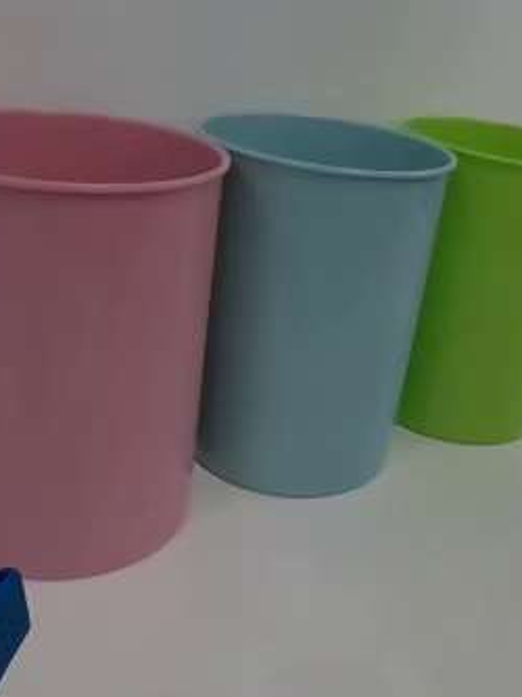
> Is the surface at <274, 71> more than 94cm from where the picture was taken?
no
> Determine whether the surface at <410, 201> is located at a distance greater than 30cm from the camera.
yes
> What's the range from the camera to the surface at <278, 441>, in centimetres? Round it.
53
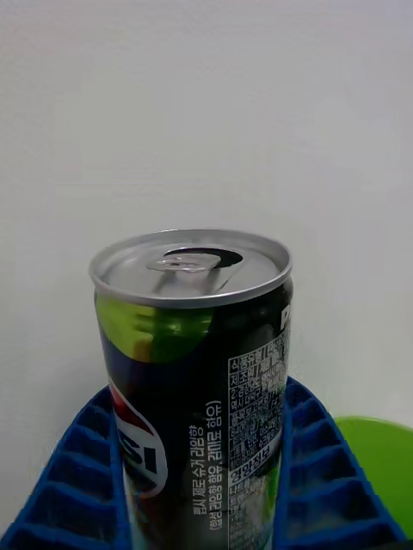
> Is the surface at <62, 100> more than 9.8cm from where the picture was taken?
yes
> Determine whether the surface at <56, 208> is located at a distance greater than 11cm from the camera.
yes
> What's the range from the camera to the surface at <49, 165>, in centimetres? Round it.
21
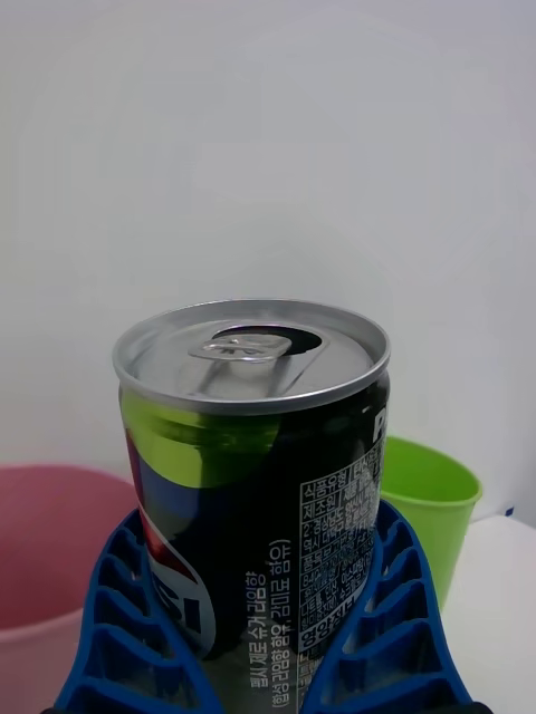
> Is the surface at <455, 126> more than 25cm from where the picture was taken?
yes
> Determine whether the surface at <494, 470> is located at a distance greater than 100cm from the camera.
no
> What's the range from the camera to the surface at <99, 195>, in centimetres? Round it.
31
